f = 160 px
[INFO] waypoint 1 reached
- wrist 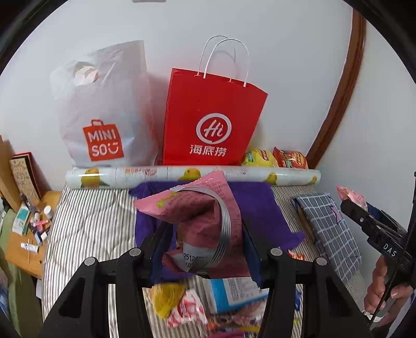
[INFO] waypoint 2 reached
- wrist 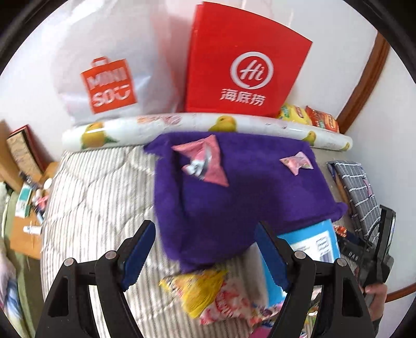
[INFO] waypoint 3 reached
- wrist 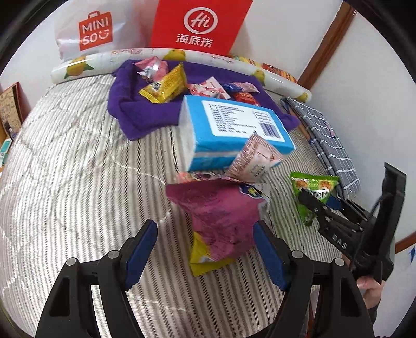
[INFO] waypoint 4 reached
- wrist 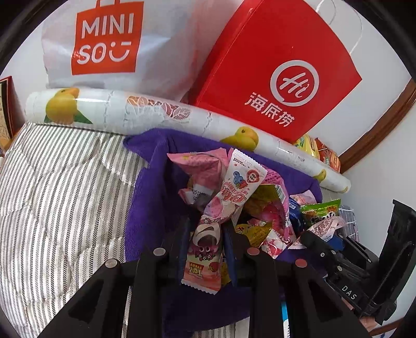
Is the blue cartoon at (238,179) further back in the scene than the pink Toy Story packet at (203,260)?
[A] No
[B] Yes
[B] Yes
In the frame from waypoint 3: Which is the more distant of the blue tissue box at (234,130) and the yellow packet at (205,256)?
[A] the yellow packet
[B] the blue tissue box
[B] the blue tissue box
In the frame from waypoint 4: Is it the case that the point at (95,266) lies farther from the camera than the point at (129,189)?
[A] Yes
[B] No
[B] No
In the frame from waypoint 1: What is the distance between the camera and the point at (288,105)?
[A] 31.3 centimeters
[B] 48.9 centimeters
[B] 48.9 centimeters
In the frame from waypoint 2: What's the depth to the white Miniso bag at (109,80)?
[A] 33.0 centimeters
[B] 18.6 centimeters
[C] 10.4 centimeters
[B] 18.6 centimeters
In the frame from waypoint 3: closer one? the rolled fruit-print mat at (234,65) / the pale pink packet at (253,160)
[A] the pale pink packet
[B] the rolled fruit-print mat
[A] the pale pink packet
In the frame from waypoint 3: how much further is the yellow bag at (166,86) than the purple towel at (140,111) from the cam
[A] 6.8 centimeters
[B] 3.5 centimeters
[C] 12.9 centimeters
[B] 3.5 centimeters
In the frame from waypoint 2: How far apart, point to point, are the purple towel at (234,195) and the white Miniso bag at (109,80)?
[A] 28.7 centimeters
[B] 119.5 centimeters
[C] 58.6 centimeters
[A] 28.7 centimeters
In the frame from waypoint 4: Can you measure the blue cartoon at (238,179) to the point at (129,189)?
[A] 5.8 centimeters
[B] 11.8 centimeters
[B] 11.8 centimeters
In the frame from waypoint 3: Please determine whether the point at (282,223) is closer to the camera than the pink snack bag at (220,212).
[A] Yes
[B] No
[B] No
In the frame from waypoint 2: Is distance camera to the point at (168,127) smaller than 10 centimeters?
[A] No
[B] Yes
[A] No
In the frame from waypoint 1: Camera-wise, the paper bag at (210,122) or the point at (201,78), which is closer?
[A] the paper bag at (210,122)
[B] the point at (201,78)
[B] the point at (201,78)
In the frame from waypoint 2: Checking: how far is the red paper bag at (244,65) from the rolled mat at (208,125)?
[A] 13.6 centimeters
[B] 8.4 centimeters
[A] 13.6 centimeters
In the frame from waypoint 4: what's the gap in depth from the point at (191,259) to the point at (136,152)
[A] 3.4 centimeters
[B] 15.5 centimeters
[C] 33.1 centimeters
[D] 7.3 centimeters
[D] 7.3 centimeters
